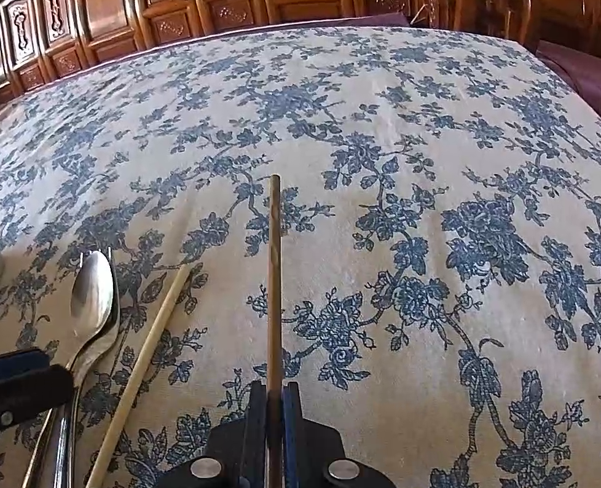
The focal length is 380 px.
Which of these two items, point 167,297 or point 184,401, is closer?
point 184,401

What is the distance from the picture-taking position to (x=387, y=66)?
36.9 cm

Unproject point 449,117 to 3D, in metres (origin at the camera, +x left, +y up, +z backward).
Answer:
(-0.120, 0.106, -0.279)

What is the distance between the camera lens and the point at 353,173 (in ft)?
0.761

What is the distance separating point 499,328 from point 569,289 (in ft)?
0.171

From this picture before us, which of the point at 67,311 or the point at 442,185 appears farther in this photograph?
the point at 442,185

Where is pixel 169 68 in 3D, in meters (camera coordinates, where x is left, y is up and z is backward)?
(0.176, 0.252, -0.468)

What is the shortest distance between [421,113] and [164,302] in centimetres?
24.0

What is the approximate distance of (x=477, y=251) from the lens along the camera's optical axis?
176 millimetres

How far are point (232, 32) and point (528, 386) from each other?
1194 mm

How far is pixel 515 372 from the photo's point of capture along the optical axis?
5.15 inches

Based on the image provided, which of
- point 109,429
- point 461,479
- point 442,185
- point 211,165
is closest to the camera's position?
point 461,479

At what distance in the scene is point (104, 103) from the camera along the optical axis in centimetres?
41.7

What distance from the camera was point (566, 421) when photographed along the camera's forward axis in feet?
0.365

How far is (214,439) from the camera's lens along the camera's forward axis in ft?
0.281

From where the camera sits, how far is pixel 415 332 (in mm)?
149

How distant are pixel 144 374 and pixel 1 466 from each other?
0.310 feet

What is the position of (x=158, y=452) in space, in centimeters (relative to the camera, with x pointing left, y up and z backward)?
(5.5, -7.9, -12.2)

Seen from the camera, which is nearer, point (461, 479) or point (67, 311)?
point (461, 479)

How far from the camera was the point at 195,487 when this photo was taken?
6.4cm

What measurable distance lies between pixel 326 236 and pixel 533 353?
4.55 inches

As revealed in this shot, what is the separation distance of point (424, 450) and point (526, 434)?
0.141 ft

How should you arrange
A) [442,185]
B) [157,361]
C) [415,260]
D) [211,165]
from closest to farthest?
[157,361] → [415,260] → [442,185] → [211,165]
